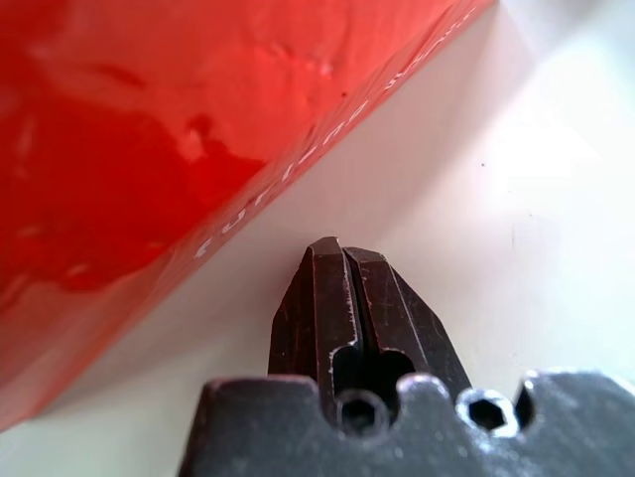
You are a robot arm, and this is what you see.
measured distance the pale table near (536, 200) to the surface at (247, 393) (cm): 10
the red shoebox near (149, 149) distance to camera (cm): 6
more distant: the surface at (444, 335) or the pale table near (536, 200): pale table near (536, 200)
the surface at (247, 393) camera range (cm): 5
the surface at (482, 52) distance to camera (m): 0.12
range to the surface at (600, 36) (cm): 12
